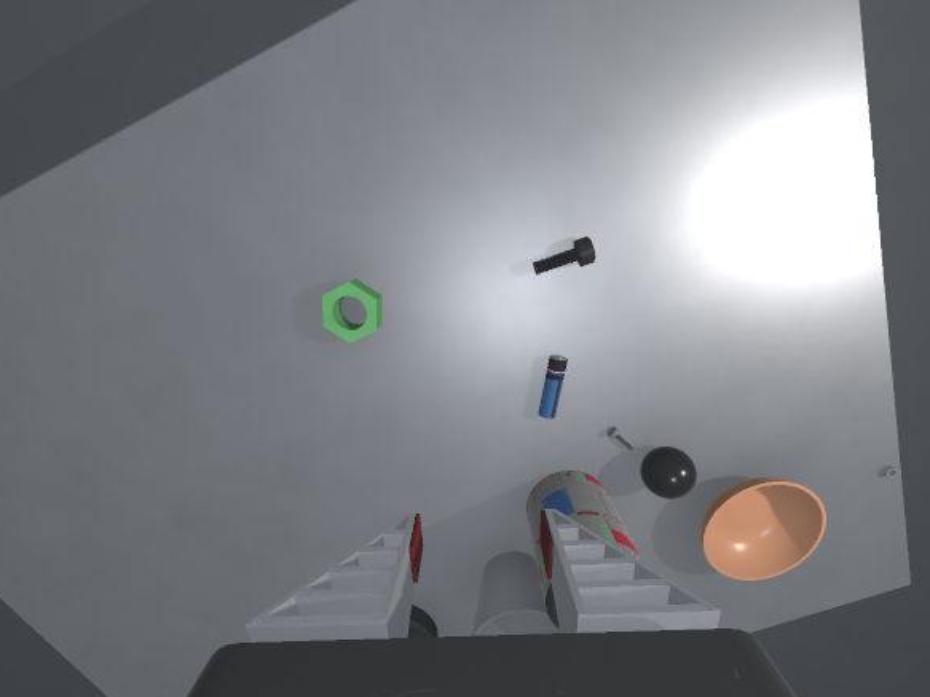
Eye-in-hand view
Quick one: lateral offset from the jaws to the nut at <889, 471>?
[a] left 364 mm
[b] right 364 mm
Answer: b
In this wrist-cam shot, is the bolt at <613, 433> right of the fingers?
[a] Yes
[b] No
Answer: a
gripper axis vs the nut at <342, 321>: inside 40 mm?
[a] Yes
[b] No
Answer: b
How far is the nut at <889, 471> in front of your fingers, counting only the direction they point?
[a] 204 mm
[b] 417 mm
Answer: a
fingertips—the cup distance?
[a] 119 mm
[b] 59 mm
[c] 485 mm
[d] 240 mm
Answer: d
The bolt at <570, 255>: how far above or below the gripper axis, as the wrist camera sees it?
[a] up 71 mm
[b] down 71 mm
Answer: a
